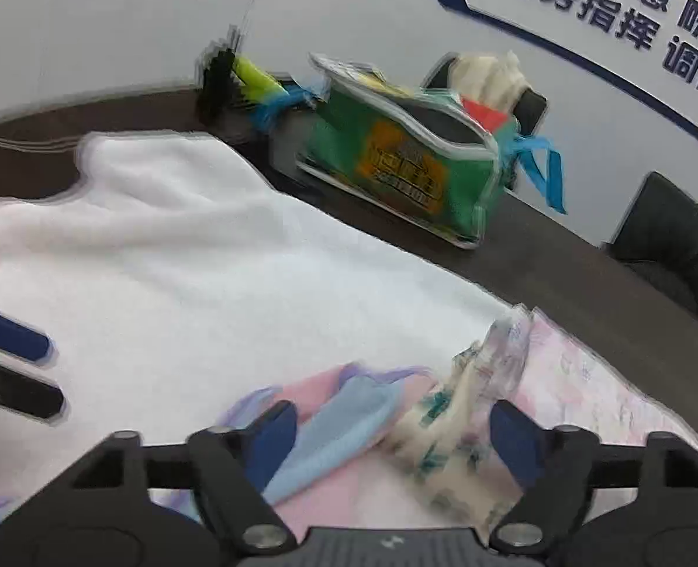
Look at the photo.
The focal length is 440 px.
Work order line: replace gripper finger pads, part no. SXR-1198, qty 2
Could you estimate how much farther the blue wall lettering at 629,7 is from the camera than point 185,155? 114.1 cm.
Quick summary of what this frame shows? A gripper camera looks over a table with a white cloth, some pastel and patterned fabrics, and a green bag near a wall with blue Chinese lettering.
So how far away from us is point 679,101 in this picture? 160.1 cm.
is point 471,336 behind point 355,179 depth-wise No.
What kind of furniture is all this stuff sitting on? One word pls Table
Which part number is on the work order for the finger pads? The part number is SXR-1198.
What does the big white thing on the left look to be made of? Soft fabric
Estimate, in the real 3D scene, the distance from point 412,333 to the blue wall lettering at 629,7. 232.5 cm.
